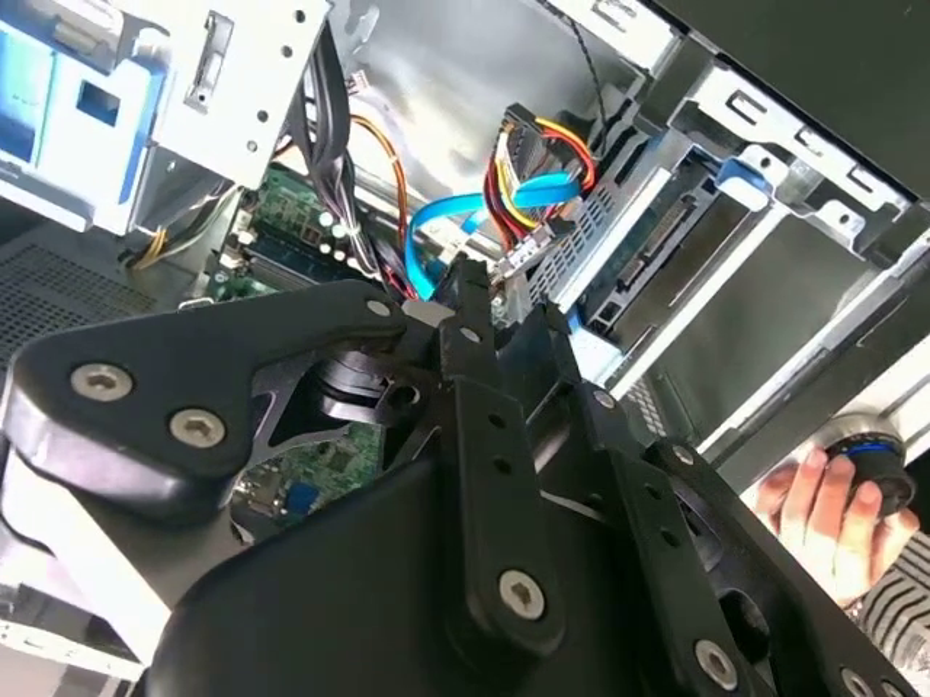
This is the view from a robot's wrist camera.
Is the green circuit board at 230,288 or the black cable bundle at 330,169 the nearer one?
The black cable bundle
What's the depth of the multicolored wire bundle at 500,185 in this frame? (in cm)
19.0 centimeters
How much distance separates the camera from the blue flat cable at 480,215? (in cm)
29.7 centimeters
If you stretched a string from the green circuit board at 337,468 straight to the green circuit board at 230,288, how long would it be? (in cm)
16.2 centimeters
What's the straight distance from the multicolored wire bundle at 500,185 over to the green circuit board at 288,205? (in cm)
18.7 centimeters
